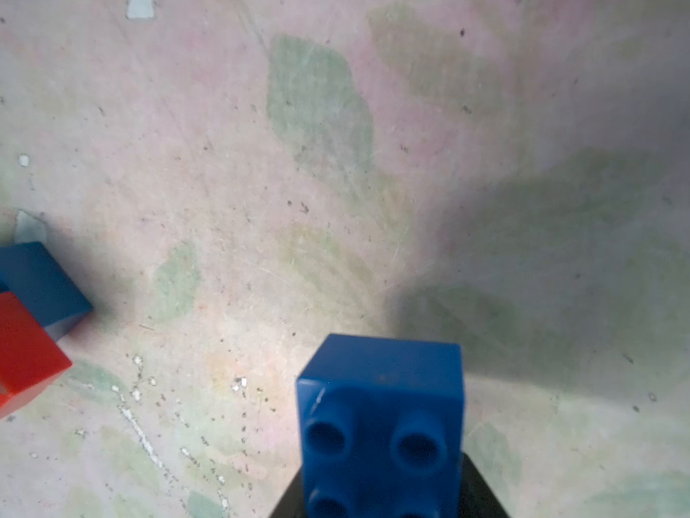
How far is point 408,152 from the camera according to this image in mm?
107

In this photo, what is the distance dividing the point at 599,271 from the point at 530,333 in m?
0.028

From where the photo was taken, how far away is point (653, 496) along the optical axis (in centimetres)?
10.9

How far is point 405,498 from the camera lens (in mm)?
64

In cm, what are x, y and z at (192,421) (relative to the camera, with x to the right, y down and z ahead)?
(-6.6, 6.7, 15.1)

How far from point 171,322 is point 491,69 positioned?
0.472 ft

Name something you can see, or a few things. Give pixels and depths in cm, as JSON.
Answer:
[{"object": "blue brick", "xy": [382, 422], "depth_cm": 6.4}]

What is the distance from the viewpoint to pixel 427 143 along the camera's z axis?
105 mm

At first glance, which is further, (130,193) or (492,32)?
(130,193)

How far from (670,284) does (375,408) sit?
0.340 ft

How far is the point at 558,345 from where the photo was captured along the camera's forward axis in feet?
0.350

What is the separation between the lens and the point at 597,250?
98 millimetres

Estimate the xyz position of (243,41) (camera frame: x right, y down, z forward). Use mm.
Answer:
(-31, -64, 112)

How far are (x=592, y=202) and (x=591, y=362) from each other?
5.1 cm

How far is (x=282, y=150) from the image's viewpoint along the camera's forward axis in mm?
116

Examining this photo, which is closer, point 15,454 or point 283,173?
point 283,173

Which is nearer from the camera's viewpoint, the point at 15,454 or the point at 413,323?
the point at 413,323

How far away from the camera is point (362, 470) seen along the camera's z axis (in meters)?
0.066
